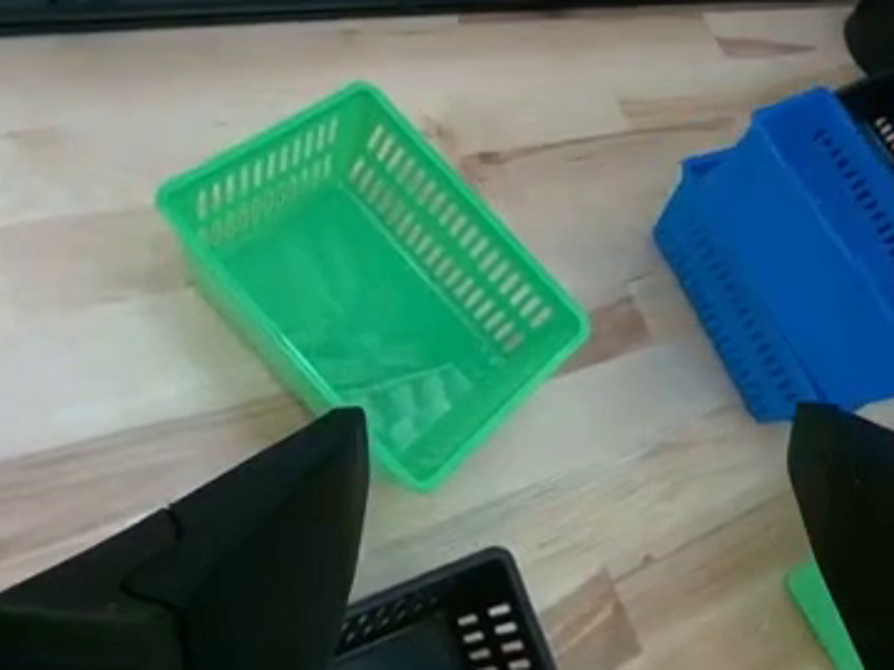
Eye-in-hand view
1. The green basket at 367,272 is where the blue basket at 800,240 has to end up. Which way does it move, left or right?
left
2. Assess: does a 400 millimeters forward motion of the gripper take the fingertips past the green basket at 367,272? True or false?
True.
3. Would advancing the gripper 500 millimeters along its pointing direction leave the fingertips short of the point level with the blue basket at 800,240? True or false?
False.
